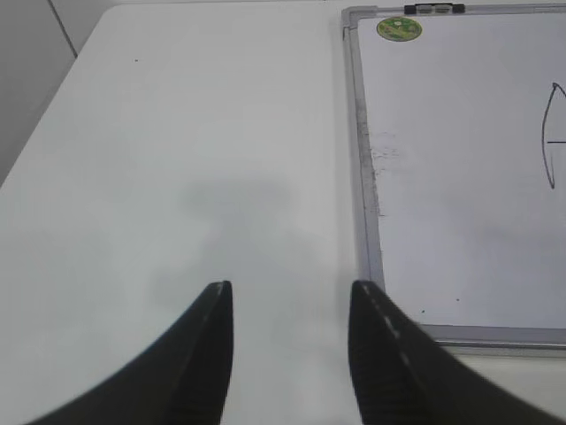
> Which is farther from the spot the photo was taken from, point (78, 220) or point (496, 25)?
point (496, 25)
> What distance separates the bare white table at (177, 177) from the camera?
42.5 cm
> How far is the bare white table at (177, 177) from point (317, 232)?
15.1 cm
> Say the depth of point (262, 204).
39.8 cm
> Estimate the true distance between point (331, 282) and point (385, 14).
40.2 cm
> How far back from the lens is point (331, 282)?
34.5 cm
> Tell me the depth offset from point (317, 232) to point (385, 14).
20.7 cm
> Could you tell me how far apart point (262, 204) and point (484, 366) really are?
21.4 cm
